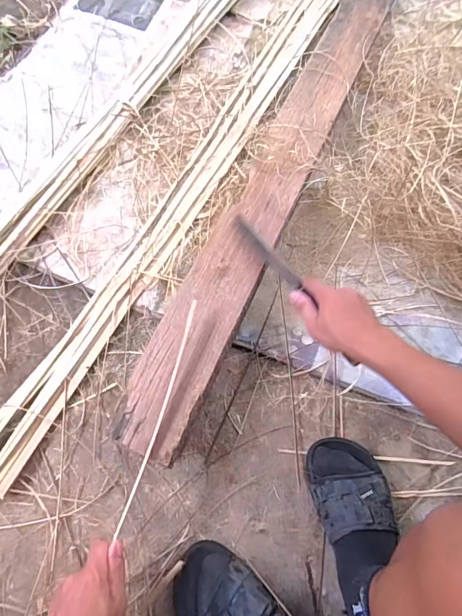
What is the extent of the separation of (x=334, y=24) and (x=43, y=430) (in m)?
1.01

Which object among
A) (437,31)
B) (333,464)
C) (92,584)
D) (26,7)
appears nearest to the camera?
(92,584)

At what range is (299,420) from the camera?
664 millimetres

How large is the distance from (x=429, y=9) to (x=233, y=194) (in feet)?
2.40

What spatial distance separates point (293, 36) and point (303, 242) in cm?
54.7

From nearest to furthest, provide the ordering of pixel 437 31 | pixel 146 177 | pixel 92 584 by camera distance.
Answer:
pixel 92 584, pixel 146 177, pixel 437 31

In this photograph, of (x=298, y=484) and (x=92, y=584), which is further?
(x=298, y=484)

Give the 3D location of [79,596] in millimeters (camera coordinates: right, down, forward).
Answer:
(-170, 324, 477)

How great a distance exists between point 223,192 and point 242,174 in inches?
2.51

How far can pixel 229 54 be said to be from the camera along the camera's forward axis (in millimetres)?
992

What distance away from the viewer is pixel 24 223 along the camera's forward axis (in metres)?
0.80

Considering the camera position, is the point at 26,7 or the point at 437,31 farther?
the point at 26,7

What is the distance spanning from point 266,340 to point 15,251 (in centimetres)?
49.7

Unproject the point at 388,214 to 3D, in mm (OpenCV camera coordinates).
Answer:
(301, -177, 775)

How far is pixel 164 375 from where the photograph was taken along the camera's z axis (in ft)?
1.95

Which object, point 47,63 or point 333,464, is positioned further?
point 47,63

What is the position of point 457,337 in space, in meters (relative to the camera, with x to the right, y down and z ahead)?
(0.380, 0.049, 0.685)

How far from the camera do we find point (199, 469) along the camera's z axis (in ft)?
2.11

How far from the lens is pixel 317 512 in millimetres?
608

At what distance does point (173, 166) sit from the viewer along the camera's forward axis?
34.69 inches

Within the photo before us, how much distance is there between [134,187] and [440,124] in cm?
62.1

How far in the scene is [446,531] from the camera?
214 mm

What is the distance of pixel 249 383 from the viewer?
688mm
